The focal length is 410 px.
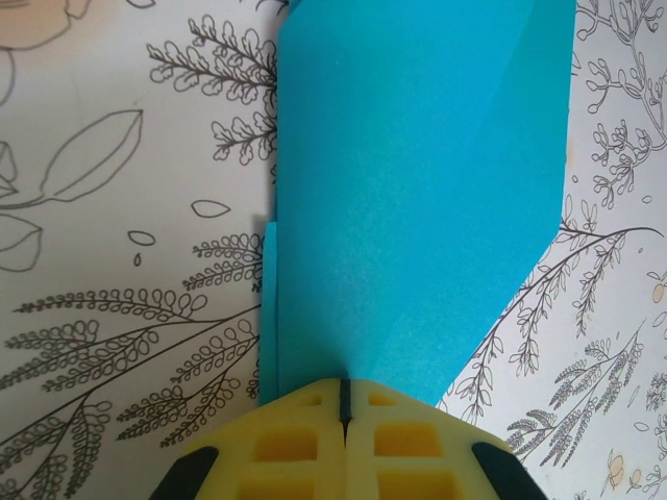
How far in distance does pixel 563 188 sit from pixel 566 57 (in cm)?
4.0

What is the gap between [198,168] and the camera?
76 millimetres

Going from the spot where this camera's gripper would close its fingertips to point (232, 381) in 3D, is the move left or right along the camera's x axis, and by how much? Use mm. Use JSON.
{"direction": "left", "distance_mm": 23}

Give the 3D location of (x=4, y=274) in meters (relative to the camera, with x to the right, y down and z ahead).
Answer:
(-0.052, 0.004, 0.063)

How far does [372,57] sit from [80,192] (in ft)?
0.204

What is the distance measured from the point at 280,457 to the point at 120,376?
0.107 ft

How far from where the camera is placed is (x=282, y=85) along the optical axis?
80 millimetres

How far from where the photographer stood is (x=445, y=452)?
62 mm

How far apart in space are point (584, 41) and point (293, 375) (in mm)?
133

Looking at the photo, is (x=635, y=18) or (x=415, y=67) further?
(x=635, y=18)

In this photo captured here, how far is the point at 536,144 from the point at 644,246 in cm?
7.8

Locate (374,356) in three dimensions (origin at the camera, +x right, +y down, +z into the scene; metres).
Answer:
(0.009, 0.025, 0.095)

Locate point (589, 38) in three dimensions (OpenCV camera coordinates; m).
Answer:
(0.080, -0.068, 0.128)

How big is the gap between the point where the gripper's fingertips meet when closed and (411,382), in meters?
0.021

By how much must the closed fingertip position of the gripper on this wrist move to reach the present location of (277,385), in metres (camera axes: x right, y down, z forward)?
(-0.014, -0.005, -0.007)

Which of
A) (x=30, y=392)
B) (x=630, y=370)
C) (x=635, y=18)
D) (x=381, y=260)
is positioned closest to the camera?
(x=30, y=392)

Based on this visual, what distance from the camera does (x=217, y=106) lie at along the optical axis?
0.250 ft

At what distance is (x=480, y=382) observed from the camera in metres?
0.120

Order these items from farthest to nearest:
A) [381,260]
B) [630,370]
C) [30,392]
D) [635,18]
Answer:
[630,370] > [635,18] > [381,260] > [30,392]

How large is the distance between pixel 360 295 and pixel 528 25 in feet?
0.303

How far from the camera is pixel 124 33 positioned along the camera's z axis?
0.068 meters

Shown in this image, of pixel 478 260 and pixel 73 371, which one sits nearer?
pixel 73 371

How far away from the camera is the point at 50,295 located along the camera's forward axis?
0.067 m

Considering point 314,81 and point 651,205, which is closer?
point 314,81

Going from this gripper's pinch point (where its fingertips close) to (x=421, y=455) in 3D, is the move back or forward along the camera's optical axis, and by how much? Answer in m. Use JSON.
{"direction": "back", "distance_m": 0.023}

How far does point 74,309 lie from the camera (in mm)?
68

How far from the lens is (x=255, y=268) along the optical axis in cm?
8.3
